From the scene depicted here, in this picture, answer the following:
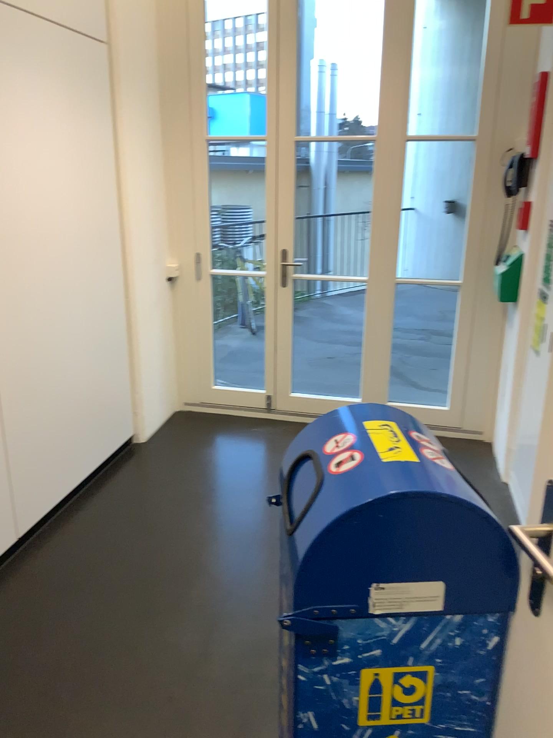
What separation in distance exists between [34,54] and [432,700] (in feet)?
8.50

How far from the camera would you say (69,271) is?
2.81m

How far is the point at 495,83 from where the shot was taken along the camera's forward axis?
3.17 meters

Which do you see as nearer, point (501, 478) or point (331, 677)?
point (331, 677)

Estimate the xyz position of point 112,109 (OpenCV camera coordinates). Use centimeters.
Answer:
(-83, -128, 311)

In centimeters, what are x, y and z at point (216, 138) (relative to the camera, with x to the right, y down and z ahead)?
(-36, -137, 376)

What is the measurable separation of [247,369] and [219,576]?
197 centimetres

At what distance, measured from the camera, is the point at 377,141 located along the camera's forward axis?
134 inches

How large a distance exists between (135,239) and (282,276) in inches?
35.5

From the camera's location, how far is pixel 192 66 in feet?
11.6

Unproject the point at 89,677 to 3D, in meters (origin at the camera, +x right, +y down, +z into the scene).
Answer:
(-0.59, 1.01, 1.95)

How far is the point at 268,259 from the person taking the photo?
372cm

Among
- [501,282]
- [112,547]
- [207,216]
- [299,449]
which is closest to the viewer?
[299,449]

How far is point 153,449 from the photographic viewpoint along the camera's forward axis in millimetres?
3543

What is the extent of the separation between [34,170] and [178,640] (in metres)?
1.89

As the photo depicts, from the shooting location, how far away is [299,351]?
4.60m

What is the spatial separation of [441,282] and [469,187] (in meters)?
0.54

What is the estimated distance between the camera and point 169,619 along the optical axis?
2.20 meters

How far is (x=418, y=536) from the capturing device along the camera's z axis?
978 millimetres

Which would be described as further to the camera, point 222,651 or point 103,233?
point 103,233

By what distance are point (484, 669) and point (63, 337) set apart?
229 cm

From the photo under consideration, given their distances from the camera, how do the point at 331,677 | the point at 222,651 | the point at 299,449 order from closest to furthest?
the point at 331,677
the point at 299,449
the point at 222,651

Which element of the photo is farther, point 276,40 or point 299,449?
point 276,40
